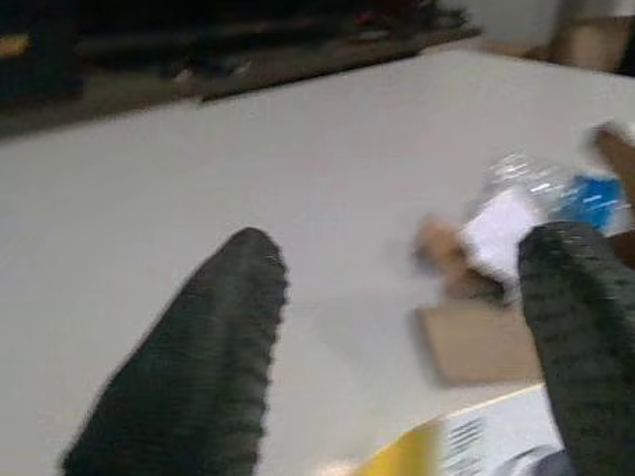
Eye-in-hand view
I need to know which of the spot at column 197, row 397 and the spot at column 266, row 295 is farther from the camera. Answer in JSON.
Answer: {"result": "spot at column 266, row 295"}
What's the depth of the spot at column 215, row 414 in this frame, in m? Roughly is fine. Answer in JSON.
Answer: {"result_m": 0.06}
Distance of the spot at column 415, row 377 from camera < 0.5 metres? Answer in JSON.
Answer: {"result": true}
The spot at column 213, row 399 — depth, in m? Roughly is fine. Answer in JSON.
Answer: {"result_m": 0.07}
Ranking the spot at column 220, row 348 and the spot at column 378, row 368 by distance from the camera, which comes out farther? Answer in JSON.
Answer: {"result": "spot at column 378, row 368"}
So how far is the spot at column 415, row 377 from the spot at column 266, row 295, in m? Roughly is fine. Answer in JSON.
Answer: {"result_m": 0.21}
